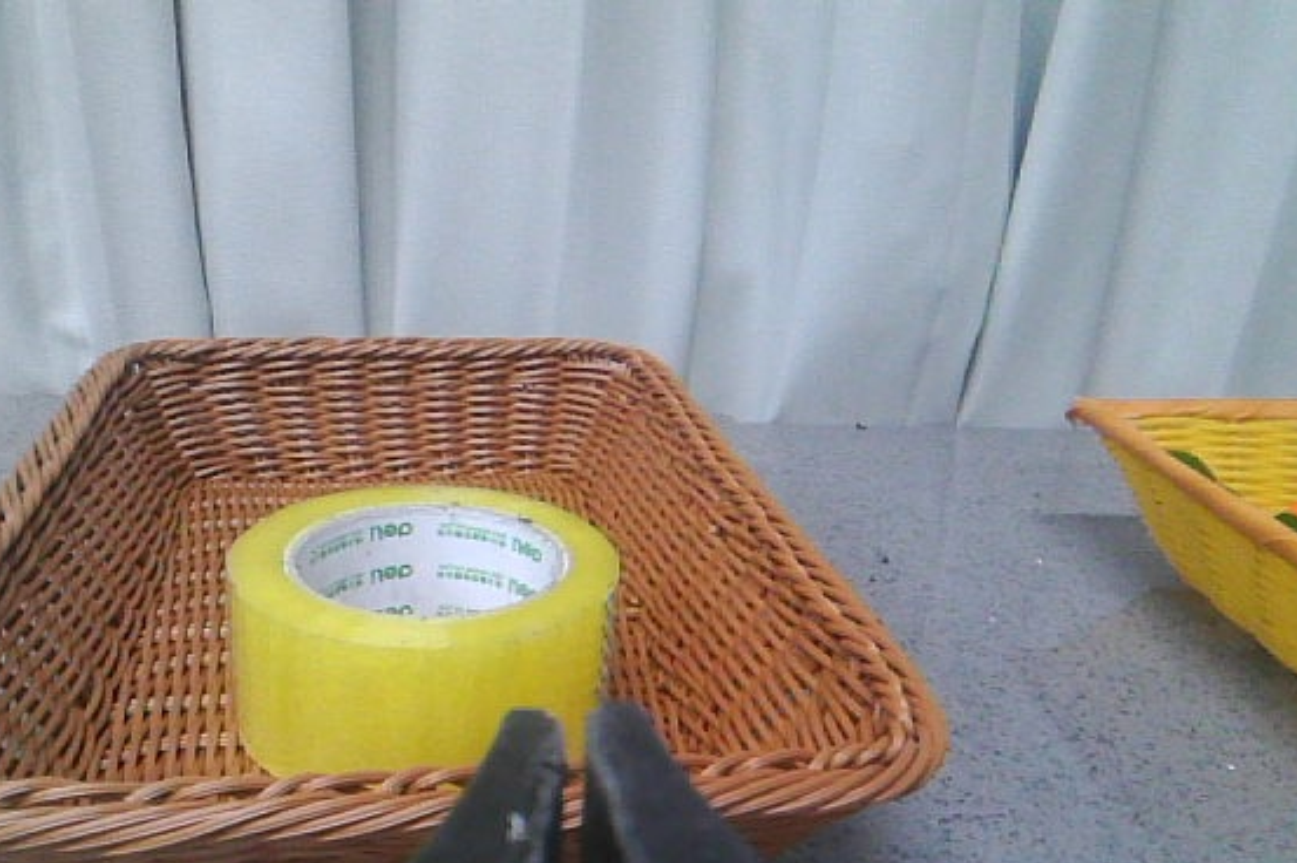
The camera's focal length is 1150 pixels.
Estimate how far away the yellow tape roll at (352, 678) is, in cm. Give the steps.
True size ≈ 10.0 cm
Edge pixels: (233, 636), (608, 615)
Apparent size = √((608 - 233)² + (636 - 615)²) = 376 px
Distance = focal length × true size / apparent size = 1150 × 10.0 / 376 = 30.6 cm
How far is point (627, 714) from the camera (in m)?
0.11
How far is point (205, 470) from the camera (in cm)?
50.8
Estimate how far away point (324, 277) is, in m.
0.62
